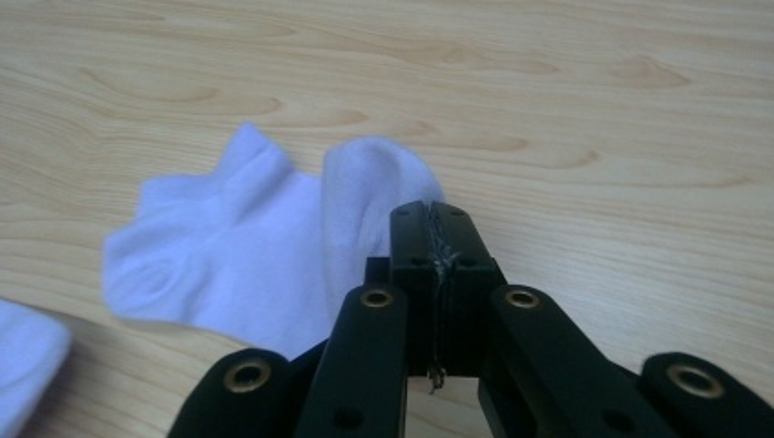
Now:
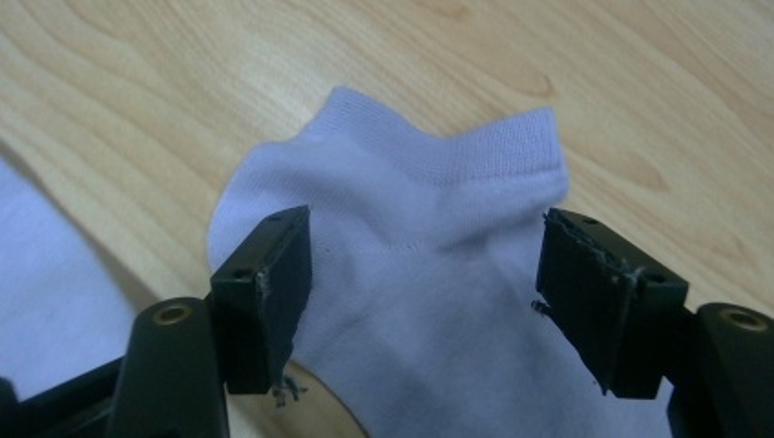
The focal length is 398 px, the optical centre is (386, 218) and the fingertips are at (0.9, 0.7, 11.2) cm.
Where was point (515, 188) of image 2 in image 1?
[252, 169]
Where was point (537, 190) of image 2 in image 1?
[265, 162]
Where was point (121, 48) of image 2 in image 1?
[17, 207]
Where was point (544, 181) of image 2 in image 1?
[265, 156]
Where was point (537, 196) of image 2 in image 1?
[267, 165]
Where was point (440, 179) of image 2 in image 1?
[216, 190]
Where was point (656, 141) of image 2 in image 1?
[353, 97]
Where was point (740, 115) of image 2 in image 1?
[403, 58]
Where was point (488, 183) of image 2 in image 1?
[236, 175]
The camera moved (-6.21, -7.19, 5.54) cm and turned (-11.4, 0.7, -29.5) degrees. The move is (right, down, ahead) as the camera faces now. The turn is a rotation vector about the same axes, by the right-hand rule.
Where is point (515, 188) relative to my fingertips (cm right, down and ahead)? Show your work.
Same point in image 1: (252, 169)
Lens distortion: small
With the camera's turn undone = (252, 169) rotated by (11.4, -0.7, 29.5) degrees = (303, 22)
Shift in x = 303 − 515 = -212 px
Pixels from centre = 303 − 386 = -83 px
Depth = (focal length × move right − pixels from centre × move ahead) ÷ shift = (398 × (-6.21) − (-83) × 5.54) ÷ (-212) = (-2471.58 − (-459.82)) ÷ (-212) = -2011.76 ÷ (-212) = 9.5 cm
Right of the camera = (x − centre x) × depth ÷ focal length = (515 − 386) × 9.5 ÷ 398 = 3.1 cm
Down from the camera = (y − centre y) × depth ÷ focal length = (188 − 218) × 9.5 ÷ 398 = -0.7 cm
From the fingertips = (right, down, depth) − fingertips = (3.1, -0.7, 9.5) − (0.9, 0.7, 11.2) = (2.2, -1.4, -1.7) cm
If I closed now, would that point be between the fingertips? no
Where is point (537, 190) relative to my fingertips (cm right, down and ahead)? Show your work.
Same point in image 1: (265, 162)
Lens distortion: small
With the camera's turn undone = (265, 162) rotated by (11.4, -0.7, 29.5) degrees = (319, 22)
Shift in x = 319 − 537 = -218 px
Pixels from centre = 319 − 386 = -67 px
Depth = (focal length × move right − pixels from centre × move ahead) ÷ shift = (398 × (-6.21) − (-67) × 5.54) ÷ (-218) = (-2471.58 − (-371.18)) ÷ (-218) = -2100.4 ÷ (-218) = 9.6 cm
Right of the camera = (x − centre x) × depth ÷ focal length = (537 − 386) × 9.6 ÷ 398 = 3.6 cm
Down from the camera = (y − centre y) × depth ÷ focal length = (190 − 218) × 9.6 ÷ 398 = -0.7 cm
From the fingertips = (right, down, depth) − fingertips = (3.6, -0.7, 9.6) − (0.9, 0.7, 11.2) = (2.7, -1.4, -1.6) cm
If I closed now, would that point be between the fingertips? maybe
